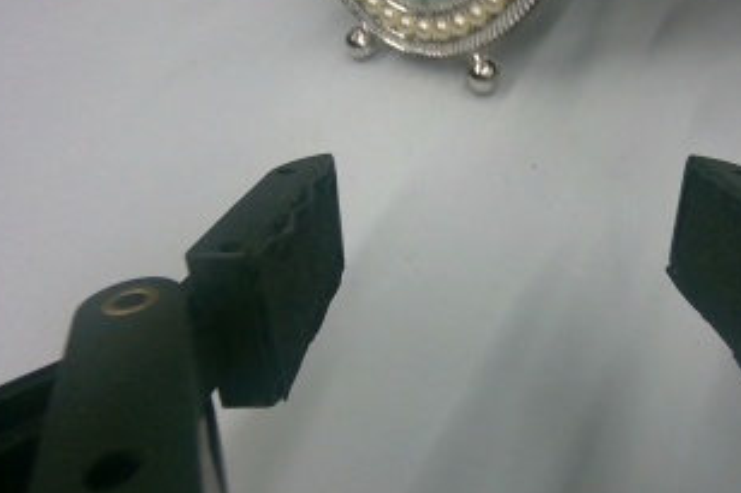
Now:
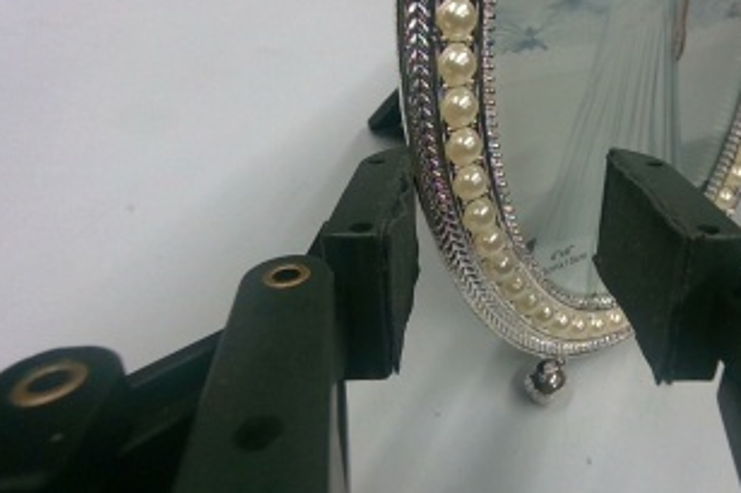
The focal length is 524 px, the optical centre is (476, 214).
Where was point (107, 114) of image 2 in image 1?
[173, 13]
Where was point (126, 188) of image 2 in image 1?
[189, 57]
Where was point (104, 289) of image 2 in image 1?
[181, 119]
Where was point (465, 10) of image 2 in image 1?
out of view
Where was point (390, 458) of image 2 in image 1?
[374, 188]
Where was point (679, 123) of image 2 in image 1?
out of view
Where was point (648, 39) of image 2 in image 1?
out of view
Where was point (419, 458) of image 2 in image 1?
[395, 185]
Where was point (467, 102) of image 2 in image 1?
out of view
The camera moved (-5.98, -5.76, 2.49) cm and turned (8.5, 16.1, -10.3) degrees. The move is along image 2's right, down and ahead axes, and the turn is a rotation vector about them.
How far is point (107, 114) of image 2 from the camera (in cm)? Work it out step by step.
In image 1: (173, 13)
Lens distortion: small
Corrected for the turn = (173, 13) rotated by (-8.5, -16.1, 10.3) degrees = (6, -8)
Disparity in y = -8 - 114 = -122 px
Pixels from centre = -8 - 214 = -222 px
Depth = (focal length · move down - pixels from centre · move ahead) / disparity = (524 · (-5.76) - (-222) · 2.49) / (-122) = (-3018.24 - (-552.78)) / (-122) = -2465.46 / (-122) = 20.2 cm
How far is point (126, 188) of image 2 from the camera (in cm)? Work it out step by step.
In image 1: (189, 57)
Lens distortion: small
Corrected for the turn = (189, 57) rotated by (-8.5, -16.1, 10.3) degrees = (12, 44)
Disparity in y = 44 - 188 = -144 px
Pixels from centre = 44 - 214 = -170 px
Depth = (focal length · move down - pixels from centre · move ahead) / disparity = (524 · (-5.76) - (-170) · 2.49) / (-144) = (-3018.24 - (-423.3)) / (-144) = -2594.94 / (-144) = 18.0 cm
